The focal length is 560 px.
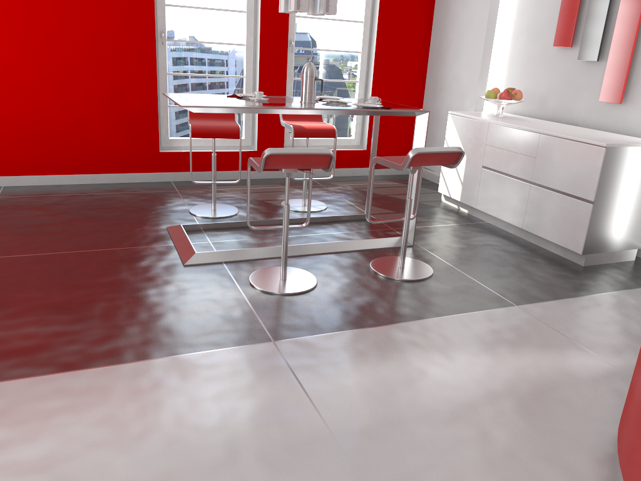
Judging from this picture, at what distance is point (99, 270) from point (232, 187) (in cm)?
233

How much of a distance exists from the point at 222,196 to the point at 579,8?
3.45 meters

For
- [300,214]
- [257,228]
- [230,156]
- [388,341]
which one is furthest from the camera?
[230,156]

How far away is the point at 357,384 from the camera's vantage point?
7.87 ft

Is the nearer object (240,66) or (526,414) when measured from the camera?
(526,414)

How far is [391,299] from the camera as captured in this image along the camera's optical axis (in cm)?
325

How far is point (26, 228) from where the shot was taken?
4.02 metres

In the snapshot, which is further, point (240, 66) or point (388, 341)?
point (240, 66)

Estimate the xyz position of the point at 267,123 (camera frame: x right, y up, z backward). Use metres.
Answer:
(-0.56, 1.23, -5.83)

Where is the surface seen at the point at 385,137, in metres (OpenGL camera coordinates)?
(0.76, 1.19, -6.42)

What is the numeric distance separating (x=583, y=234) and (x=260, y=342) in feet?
8.27

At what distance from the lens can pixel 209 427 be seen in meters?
2.07

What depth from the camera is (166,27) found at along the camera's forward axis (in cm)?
527

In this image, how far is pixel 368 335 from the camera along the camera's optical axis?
282 centimetres

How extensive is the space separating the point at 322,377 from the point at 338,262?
1.41 metres

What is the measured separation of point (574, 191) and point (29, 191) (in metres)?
4.52

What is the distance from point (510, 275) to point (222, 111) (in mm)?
2162

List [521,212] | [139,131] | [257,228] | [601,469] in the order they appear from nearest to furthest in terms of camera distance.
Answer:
[601,469] → [257,228] → [521,212] → [139,131]

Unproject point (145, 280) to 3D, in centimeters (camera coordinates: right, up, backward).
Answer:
(-104, -24, -329)

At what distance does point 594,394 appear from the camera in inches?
95.8

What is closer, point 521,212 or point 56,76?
point 521,212

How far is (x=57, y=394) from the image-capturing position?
2205 mm

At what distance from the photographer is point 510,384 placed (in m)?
2.47
